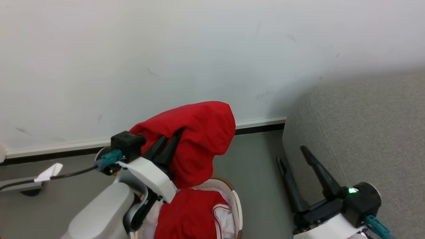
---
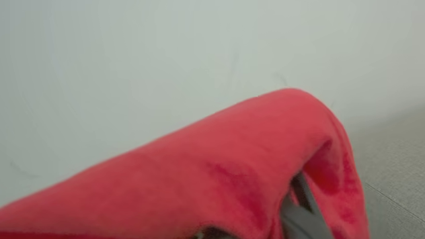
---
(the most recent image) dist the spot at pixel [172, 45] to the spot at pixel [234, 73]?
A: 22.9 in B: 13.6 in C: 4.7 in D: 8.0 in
C
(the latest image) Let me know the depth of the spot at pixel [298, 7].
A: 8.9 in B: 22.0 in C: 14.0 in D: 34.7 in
B
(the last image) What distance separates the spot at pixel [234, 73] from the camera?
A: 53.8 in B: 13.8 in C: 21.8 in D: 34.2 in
C
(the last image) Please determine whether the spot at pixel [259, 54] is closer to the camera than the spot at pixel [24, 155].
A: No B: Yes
A
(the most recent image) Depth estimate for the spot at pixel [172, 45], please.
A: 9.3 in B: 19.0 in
B
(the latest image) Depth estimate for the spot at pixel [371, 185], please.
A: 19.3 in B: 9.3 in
A
